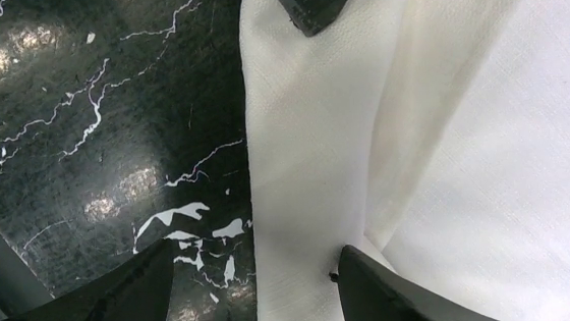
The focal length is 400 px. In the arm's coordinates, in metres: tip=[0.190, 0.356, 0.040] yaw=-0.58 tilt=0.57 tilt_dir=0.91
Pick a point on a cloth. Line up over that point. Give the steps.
Cloth: pixel (412, 129)
Spot straight below the gripper: (249, 236)
Error right in the image ≈ 0.069 m
Error up in the image ≈ 0.041 m
Image right, in the arm's axes = (cos(yaw), sin(yaw)) = (cos(-0.58), sin(-0.58)) = (0.836, -0.548)
Image up, in the arm's axes = (-sin(yaw), cos(yaw)) = (0.548, 0.836)
Move = error right · image right + error up · image up = 0.069 · (0.836, -0.548) + 0.041 · (0.548, 0.836) = (0.080, -0.004) m
New position = tip + move = (0.190, 0.356) + (0.080, -0.004) = (0.270, 0.352) m
Length of the move = √(0.080² + (-0.004)²) = 0.080 m
Already lined up (within 0.02 m)? 0.080 ≥ 0.02, so no
